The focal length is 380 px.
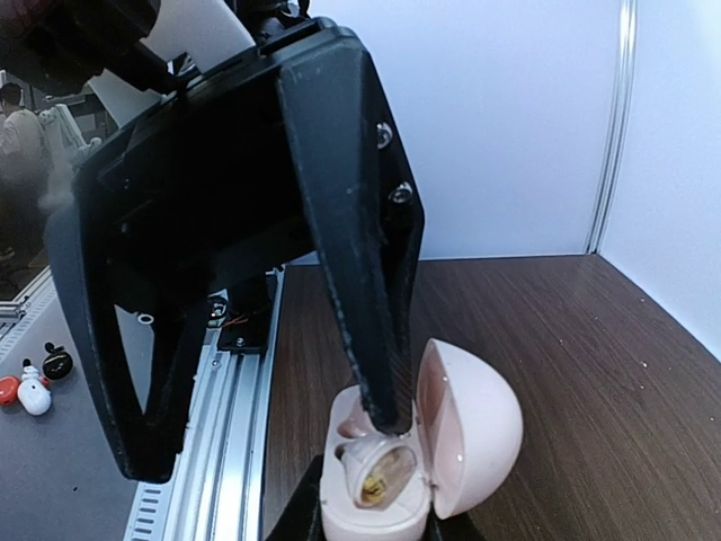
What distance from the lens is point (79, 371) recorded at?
414mm

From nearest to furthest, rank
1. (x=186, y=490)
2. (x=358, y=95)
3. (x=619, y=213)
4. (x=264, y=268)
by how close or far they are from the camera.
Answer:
(x=358, y=95) < (x=264, y=268) < (x=186, y=490) < (x=619, y=213)

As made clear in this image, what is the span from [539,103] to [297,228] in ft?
2.41

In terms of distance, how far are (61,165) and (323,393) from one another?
3.940ft

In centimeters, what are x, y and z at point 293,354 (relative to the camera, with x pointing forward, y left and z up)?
(48.8, 9.5, -11.4)

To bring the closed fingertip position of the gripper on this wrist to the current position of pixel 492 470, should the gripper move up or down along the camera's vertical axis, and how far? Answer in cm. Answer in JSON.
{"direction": "up", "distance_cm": 1.6}

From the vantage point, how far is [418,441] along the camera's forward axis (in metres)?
0.07

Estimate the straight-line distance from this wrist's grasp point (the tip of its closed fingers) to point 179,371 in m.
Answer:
0.06

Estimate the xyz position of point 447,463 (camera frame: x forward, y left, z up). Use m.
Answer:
(0.067, -0.016, -0.038)

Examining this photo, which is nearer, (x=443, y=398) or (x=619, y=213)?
(x=443, y=398)

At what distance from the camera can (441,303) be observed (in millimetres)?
600

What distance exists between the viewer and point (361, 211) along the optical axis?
6.4 cm

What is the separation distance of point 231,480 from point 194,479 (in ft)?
0.13

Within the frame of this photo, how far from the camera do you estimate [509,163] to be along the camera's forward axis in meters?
0.73

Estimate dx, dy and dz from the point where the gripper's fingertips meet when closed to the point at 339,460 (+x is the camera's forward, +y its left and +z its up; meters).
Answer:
(-0.020, 0.007, 0.015)

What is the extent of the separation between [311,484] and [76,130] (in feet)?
4.39

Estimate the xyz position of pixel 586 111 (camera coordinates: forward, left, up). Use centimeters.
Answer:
(68.5, -47.7, 34.0)

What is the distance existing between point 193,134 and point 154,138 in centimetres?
1.0

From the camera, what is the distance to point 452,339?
0.52 metres

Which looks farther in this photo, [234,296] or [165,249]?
[234,296]

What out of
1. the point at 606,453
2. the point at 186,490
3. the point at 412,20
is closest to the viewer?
the point at 186,490

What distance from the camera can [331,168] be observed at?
65mm

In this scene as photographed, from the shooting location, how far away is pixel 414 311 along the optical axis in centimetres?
57.8

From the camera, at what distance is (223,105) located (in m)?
0.08

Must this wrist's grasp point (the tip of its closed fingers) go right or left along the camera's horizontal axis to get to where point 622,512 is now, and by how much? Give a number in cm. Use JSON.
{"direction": "right", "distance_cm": 25.2}

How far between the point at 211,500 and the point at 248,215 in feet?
1.02

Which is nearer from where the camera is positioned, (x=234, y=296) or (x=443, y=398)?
(x=443, y=398)
